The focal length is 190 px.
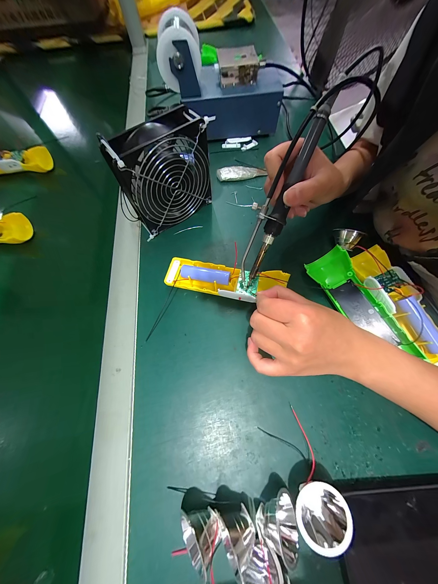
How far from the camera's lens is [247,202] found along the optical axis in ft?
1.065

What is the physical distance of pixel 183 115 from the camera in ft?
0.751

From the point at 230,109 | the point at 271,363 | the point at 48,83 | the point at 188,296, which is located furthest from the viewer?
the point at 48,83

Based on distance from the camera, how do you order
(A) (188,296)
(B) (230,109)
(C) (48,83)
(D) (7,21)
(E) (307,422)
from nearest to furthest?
1. (E) (307,422)
2. (A) (188,296)
3. (B) (230,109)
4. (D) (7,21)
5. (C) (48,83)

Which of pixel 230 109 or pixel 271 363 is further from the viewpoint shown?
pixel 230 109

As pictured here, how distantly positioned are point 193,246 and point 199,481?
0.290 m

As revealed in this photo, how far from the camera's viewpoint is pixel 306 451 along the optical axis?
197 mm

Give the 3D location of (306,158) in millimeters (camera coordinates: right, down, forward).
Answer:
(89, -137, 191)

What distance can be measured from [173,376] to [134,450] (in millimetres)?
82

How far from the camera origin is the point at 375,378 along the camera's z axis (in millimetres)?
173

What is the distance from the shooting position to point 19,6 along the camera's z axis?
504 millimetres

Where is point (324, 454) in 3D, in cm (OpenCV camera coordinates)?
(11.1, 17.1, 19.6)

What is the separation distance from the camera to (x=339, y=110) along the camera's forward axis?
0.647m

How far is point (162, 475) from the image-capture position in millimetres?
194

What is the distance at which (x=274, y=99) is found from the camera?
32.4 centimetres

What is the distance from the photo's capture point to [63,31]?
552mm

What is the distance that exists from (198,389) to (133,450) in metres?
0.090

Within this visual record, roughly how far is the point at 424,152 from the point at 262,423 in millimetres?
330

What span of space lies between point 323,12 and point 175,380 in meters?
0.797

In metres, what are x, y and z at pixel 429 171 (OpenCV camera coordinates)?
(0.211, -0.121, 0.187)

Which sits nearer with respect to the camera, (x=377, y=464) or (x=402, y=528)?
(x=377, y=464)

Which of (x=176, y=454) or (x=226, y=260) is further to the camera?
(x=226, y=260)

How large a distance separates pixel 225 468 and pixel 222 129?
0.521 m
